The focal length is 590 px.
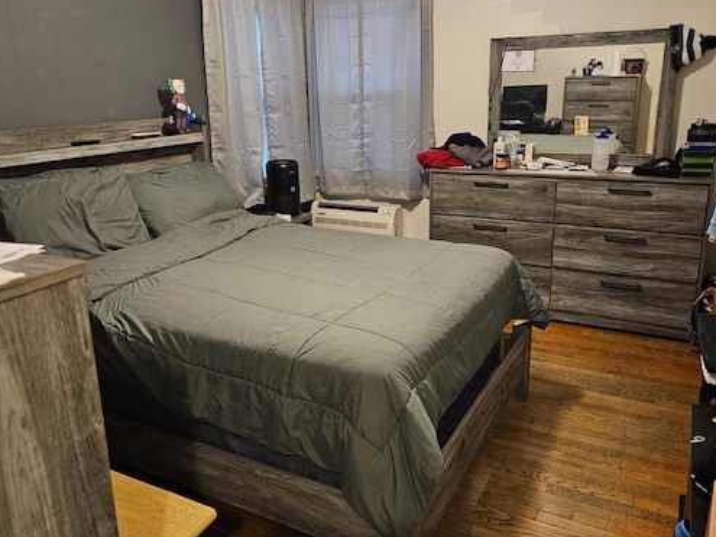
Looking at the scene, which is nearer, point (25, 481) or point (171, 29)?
point (25, 481)

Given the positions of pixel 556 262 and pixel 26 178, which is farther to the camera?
pixel 556 262

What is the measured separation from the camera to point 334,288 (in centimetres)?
223

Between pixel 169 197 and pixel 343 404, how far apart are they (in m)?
1.73

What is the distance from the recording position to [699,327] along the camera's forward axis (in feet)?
7.26

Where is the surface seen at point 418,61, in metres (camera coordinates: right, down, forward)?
(0.42, -1.43, 3.99)

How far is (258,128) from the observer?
395cm

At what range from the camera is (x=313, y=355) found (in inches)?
68.5

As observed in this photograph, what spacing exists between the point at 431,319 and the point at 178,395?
0.87 meters

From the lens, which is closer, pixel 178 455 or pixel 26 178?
pixel 178 455

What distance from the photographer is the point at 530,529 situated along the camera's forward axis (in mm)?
2033

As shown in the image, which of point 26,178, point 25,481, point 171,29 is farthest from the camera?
point 171,29

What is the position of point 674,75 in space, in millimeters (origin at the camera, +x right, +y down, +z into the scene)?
(1818, -1107, 3353)

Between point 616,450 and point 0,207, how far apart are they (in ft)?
8.78

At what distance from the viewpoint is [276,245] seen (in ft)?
9.14

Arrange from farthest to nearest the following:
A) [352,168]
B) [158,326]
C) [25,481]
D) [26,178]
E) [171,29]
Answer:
[352,168], [171,29], [26,178], [158,326], [25,481]

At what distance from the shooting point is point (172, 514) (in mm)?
1406

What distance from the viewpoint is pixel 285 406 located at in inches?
68.7

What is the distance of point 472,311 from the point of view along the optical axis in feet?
7.00

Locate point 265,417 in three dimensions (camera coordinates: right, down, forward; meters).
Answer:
(-0.28, 0.45, 1.79)

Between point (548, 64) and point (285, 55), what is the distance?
1789 mm

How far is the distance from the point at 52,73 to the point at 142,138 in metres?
0.54

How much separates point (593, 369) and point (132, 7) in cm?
312
